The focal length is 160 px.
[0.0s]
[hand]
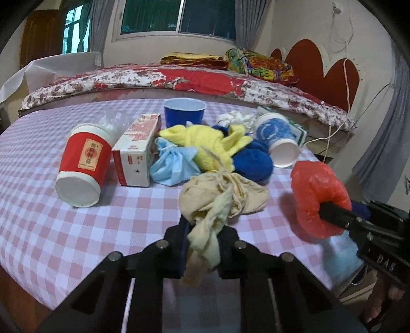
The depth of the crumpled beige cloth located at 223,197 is 10.1 cm.
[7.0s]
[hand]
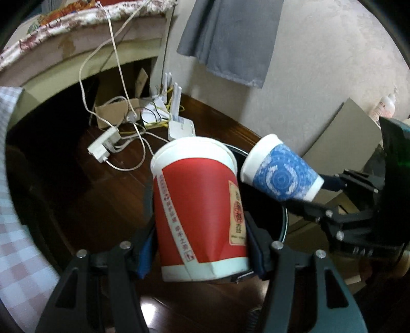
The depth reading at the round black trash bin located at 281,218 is 23.7 cm.
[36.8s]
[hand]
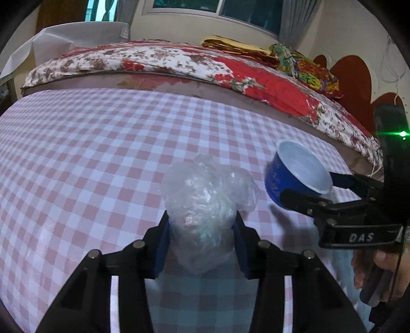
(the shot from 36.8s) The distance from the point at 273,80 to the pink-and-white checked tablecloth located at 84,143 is 46.1 cm.
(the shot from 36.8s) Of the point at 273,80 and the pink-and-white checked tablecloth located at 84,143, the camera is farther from the point at 273,80.
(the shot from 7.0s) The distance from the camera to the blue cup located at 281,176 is 14.6 cm.
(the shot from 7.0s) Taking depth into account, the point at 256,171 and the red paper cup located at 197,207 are 10.8 cm apart.
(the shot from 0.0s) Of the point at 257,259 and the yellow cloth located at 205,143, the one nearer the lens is the point at 257,259.
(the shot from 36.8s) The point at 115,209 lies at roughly 12.9 cm from the camera.
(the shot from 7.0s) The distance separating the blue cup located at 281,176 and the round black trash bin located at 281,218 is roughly 13.0 cm.
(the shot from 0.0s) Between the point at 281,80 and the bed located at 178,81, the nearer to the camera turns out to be the bed located at 178,81.
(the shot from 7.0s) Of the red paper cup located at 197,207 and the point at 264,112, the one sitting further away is the point at 264,112.
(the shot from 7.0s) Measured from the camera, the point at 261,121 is 59.0 cm away.
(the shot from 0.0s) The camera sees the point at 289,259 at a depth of 6.1 cm.
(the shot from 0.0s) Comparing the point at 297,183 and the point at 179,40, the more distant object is the point at 179,40.
